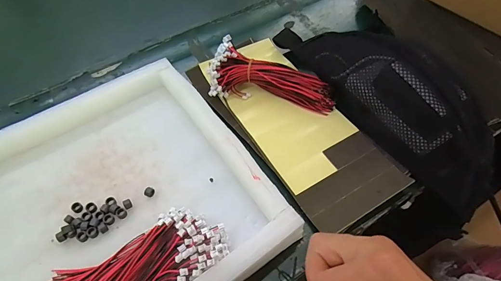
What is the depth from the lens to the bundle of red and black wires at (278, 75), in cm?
44.1
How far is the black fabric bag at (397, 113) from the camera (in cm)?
41.0
